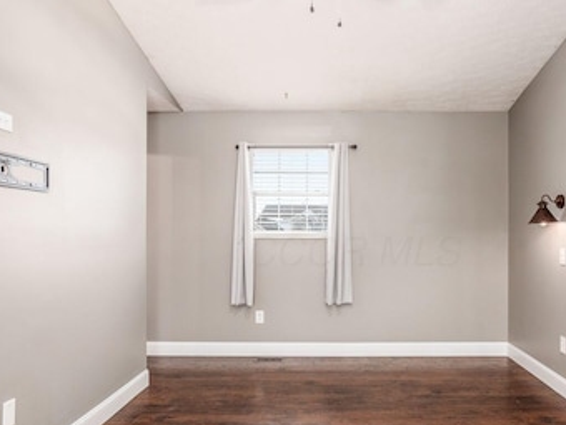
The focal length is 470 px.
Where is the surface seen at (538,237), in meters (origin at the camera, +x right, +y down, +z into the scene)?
(2.16, 0.21, 3.72)

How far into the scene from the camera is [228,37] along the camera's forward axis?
3683 millimetres

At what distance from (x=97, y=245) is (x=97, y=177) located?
1.37 feet

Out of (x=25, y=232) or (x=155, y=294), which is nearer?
(x=25, y=232)

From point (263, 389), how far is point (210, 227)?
185cm

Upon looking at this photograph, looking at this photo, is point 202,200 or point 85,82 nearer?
point 85,82

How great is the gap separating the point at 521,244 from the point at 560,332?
1.05 m

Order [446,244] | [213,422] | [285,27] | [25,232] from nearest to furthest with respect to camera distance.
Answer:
[25,232] → [213,422] → [285,27] → [446,244]

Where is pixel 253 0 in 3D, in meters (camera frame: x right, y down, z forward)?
(-0.16, -1.36, 3.27)

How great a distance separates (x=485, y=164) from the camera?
4604 millimetres

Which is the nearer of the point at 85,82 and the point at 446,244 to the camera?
the point at 85,82

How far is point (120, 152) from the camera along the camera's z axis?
11.3 ft

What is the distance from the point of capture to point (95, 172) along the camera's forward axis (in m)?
3.12

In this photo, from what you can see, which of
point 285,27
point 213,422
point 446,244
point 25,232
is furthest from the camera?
point 446,244

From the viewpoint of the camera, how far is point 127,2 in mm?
3382

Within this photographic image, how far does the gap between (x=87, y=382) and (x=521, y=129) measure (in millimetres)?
3993

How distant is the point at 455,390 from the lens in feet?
11.1

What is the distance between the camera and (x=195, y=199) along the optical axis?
496 centimetres

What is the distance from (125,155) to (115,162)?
154mm

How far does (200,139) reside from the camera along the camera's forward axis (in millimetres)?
5009

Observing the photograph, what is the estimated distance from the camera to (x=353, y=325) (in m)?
4.66

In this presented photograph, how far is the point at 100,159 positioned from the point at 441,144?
3.13m

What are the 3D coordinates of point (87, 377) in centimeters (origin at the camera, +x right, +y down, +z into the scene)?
(-113, 98, 294)
